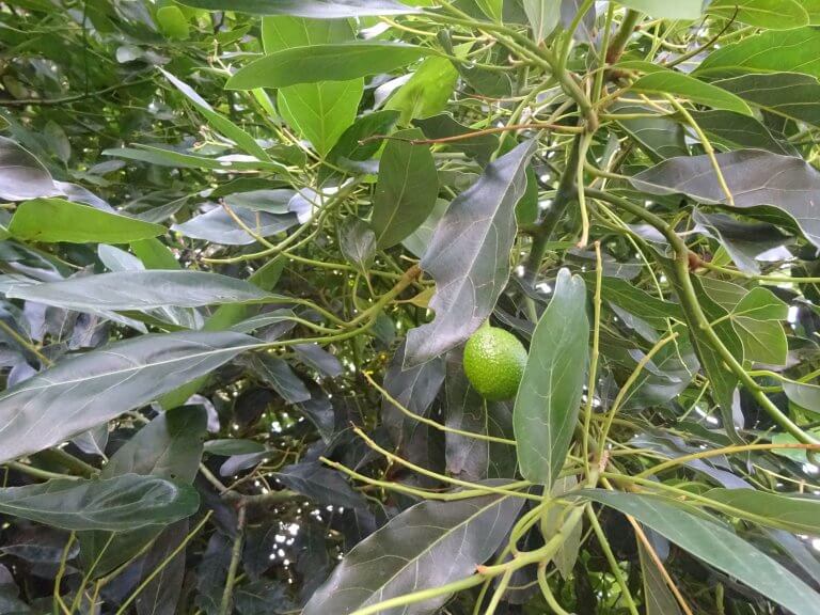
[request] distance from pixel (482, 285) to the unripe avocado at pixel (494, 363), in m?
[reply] 0.079
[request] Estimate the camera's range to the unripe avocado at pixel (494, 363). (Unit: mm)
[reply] 622
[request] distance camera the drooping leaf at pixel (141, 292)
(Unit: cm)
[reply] 62.5
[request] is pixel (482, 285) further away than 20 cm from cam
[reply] yes
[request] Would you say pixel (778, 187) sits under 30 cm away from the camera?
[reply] no
